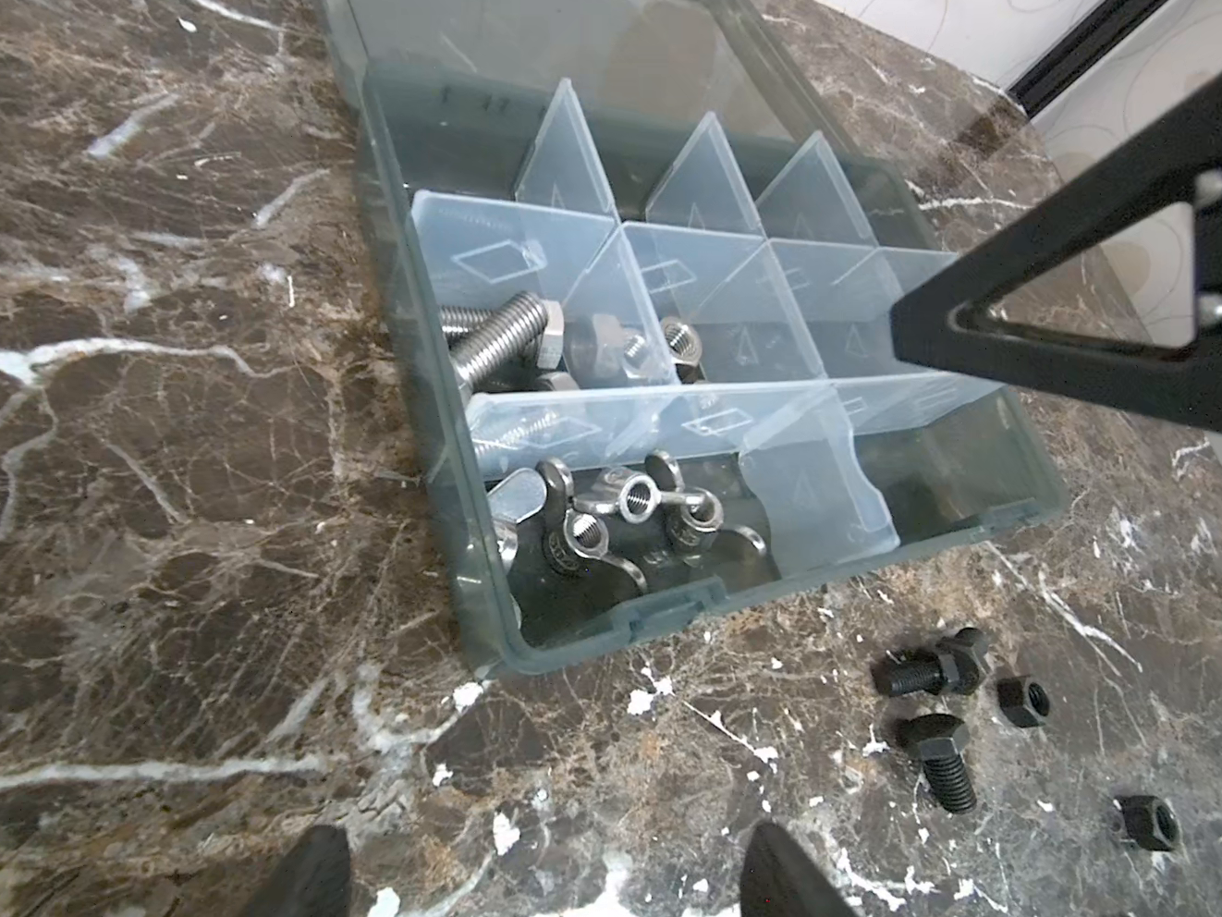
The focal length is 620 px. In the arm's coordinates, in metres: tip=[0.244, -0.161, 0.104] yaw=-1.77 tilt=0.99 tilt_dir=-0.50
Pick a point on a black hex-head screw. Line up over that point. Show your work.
Black hex-head screw: pixel (934, 735)
Going straight down, the gripper lands at: (403, 847)
Offset right in the image ≈ 0.209 m
Offset up in the image ≈ 0.035 m
Image right, in the arm's axes = (cos(yaw), sin(yaw)) = (cos(-1.77), sin(-1.77)) = (-0.198, -0.980)
Image up, in the arm's axes = (-sin(yaw), cos(yaw)) = (0.980, -0.198)
Move = offset right × image right + offset up × image up = 0.209 × (-0.198, -0.980) + 0.035 × (0.980, -0.198) = (-0.007, -0.212) m
Goal = tip + move = (0.244, -0.161) + (-0.007, -0.212) = (0.237, -0.373) m
Distance to move = √((-0.007)² + (-0.212)²) = 0.212 m
Already lined up (within 0.02 m)? 0.212 ≥ 0.02, so no
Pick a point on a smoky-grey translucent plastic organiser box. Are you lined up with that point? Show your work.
Smoky-grey translucent plastic organiser box: pixel (583, 173)
Going straight down, the gripper lands at: (403, 847)
Offset right in the image ≈ 0.035 m
Offset up in the image ≈ 0.208 m
Image right, in the arm's axes = (cos(yaw), sin(yaw)) = (cos(-1.77), sin(-1.77)) = (-0.198, -0.980)
Image up, in the arm's axes = (-sin(yaw), cos(yaw)) = (0.980, -0.198)
Move = offset right × image right + offset up × image up = 0.035 × (-0.198, -0.980) + 0.208 × (0.980, -0.198) = (0.197, -0.075) m
Goal = tip + move = (0.244, -0.161) + (0.197, -0.075) = (0.441, -0.236) m
Distance to move = √(0.197² + (-0.075)²) = 0.211 m
Lined up (within 0.02 m)? 0.211 ≥ 0.02, so no
